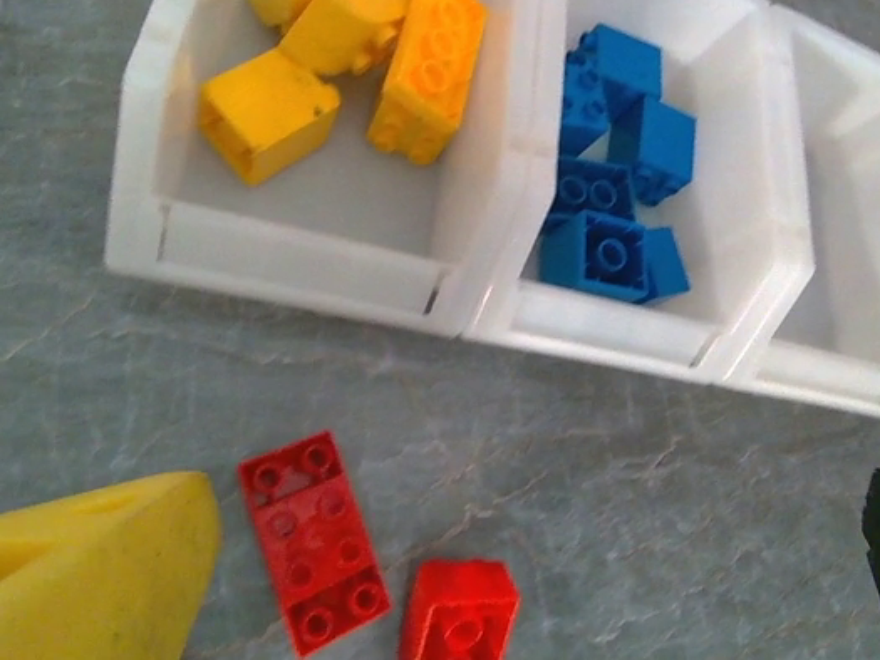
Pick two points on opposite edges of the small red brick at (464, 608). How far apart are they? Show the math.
True span ≈ 3.8 cm
Edges: (406, 608), (517, 608)
Span in pixels = 517 - 406 = 111 px
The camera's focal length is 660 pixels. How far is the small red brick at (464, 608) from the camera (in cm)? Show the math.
Distance from the camera = focal length × true span / span in pixels = 660 × 3.8 / 111 = 22.6 cm
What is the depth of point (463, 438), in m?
0.27
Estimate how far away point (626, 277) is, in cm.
27.7
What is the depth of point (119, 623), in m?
0.07
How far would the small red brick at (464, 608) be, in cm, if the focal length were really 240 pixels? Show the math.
Distance from the camera = focal length × true span / span in pixels = 240 × 3.8 / 111 = 8.2 cm
